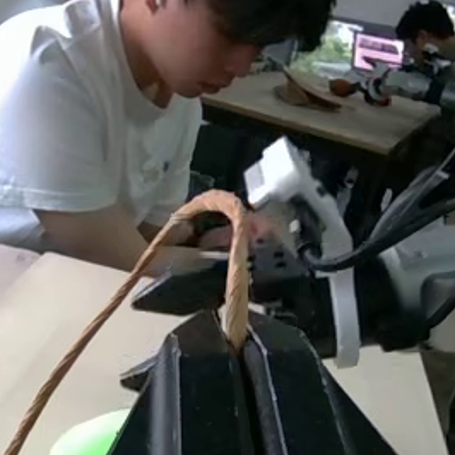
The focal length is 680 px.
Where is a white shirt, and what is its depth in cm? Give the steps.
Location: (45, 125)
Endpoints: (9, 22), (74, 211)
Apparent size = sqrt((74 - 9)^2 + (211 - 22)^2) = 200 px
True size: about 24.0 cm
Depth = focal length * true size / apparent size = 680 * 24.0 / 200 = 81.6 cm
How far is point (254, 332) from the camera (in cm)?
8.7
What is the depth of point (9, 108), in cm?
78.4
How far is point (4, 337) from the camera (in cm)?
54.7
